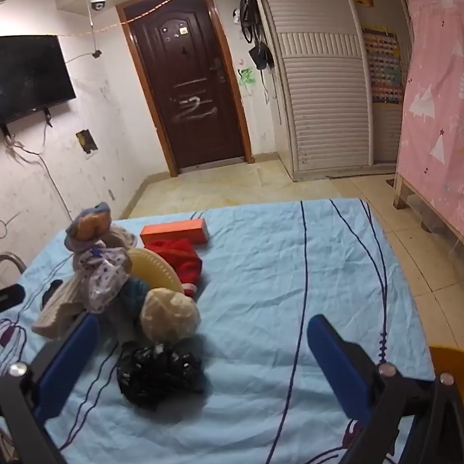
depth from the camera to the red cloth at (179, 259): 28cm.
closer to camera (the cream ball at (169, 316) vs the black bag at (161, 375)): The black bag.
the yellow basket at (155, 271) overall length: 6cm.
